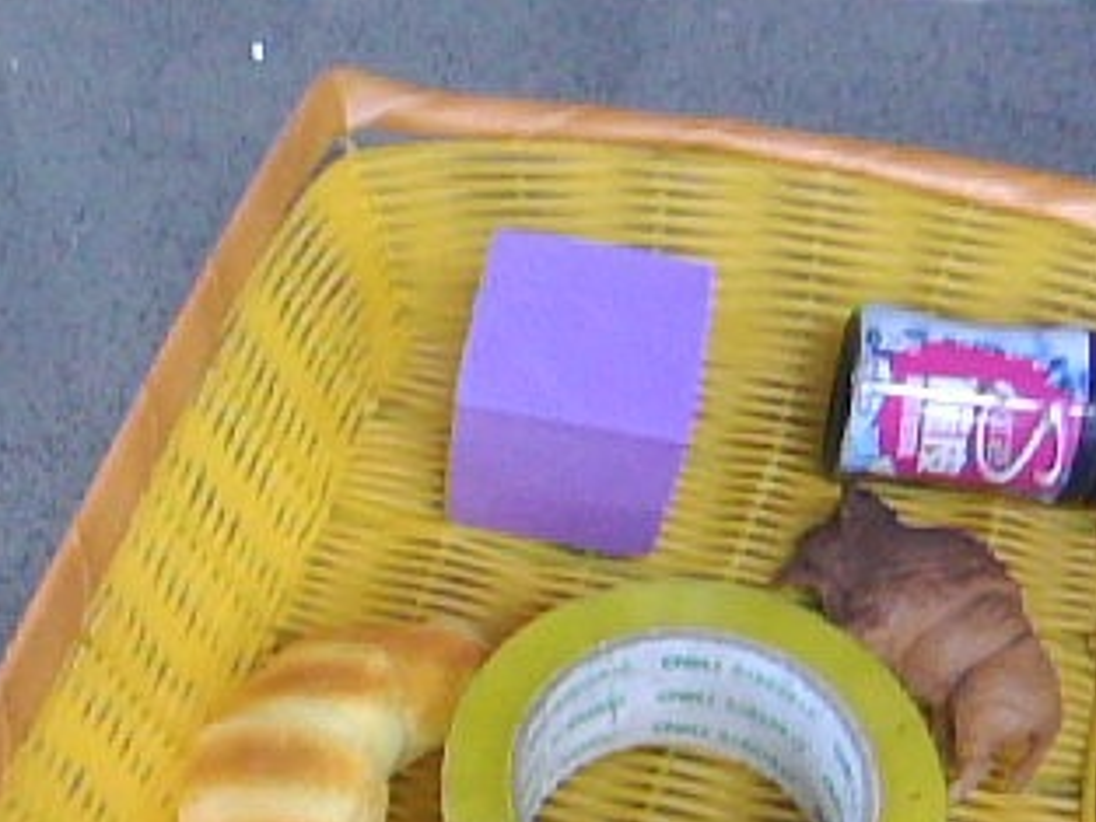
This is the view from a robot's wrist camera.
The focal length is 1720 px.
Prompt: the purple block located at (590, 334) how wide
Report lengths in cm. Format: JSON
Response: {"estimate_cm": 6.0}

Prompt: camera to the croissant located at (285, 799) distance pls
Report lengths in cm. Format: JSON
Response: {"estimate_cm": 38.9}

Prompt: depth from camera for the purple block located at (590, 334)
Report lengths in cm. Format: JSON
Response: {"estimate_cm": 44.4}

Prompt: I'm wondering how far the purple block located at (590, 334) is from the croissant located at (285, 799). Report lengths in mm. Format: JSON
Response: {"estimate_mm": 147}

